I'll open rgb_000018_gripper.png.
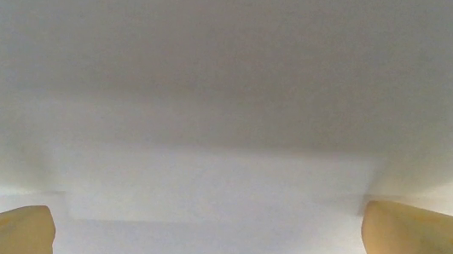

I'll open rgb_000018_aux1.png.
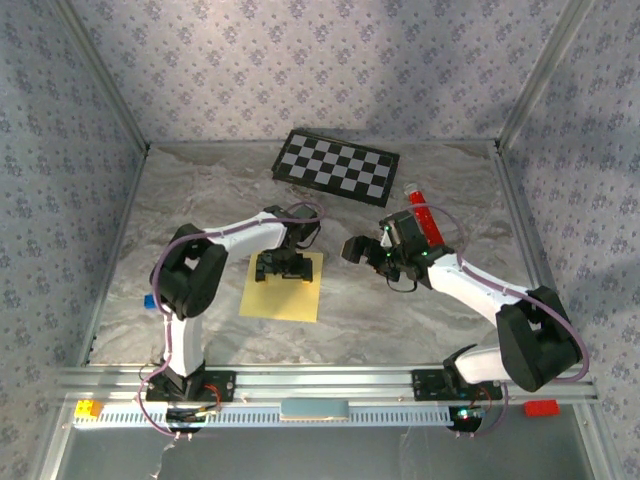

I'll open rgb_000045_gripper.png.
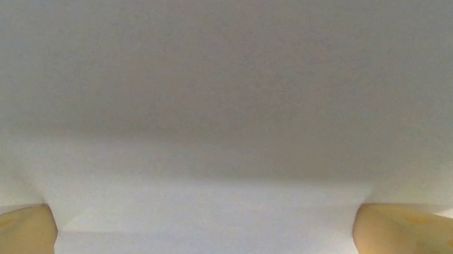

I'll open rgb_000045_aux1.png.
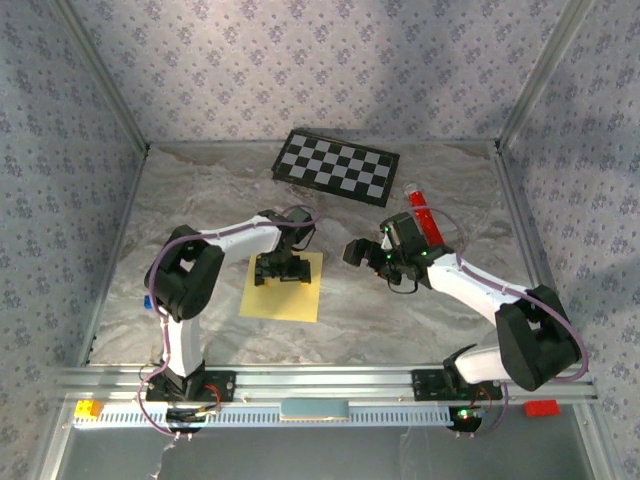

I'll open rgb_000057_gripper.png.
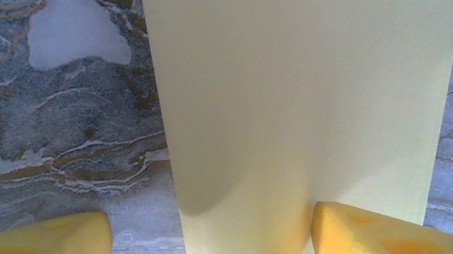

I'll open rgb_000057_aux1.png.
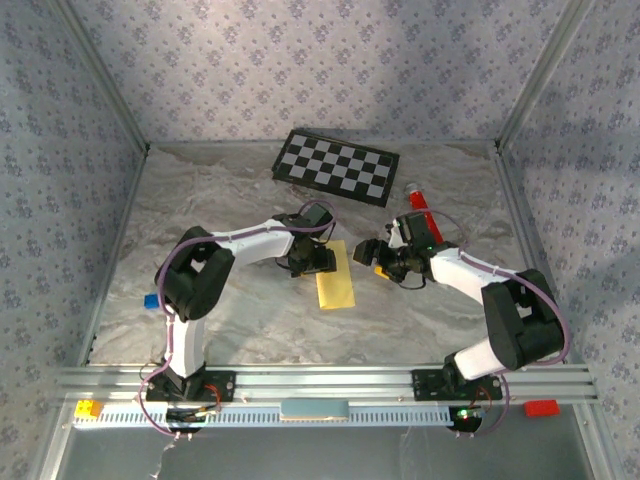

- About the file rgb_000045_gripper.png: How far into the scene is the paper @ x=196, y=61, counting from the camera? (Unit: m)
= 0.067
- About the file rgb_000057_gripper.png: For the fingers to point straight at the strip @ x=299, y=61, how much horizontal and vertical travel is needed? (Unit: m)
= 0.023 to the right, 0.043 up
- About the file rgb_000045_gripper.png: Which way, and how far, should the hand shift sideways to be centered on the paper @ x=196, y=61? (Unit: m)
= 0.002 to the left
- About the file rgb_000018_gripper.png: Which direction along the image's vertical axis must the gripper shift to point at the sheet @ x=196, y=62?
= up
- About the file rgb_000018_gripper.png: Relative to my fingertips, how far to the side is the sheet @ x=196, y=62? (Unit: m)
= 0.002 to the left
